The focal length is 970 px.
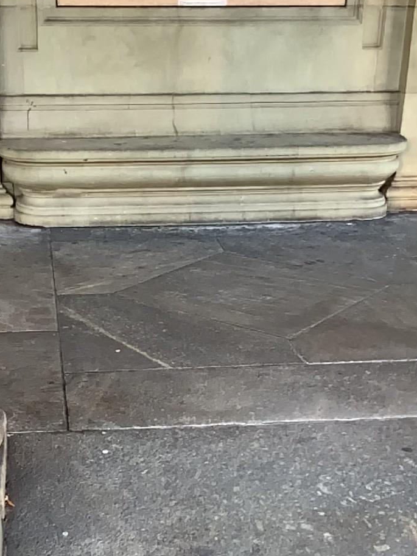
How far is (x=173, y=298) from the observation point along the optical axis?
4.64 metres

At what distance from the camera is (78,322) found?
430 cm

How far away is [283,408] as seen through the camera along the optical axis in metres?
3.51

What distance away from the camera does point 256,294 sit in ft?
15.5

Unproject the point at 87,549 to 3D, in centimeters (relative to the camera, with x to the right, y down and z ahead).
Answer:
(-33, 75, 260)

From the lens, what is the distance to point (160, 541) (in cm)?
266

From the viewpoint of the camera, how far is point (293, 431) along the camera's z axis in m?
3.34

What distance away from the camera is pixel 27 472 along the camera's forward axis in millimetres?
2984

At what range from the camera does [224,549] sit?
8.65 ft

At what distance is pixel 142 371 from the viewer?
12.4 feet

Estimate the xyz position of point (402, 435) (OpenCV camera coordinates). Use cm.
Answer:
(66, 54, 333)
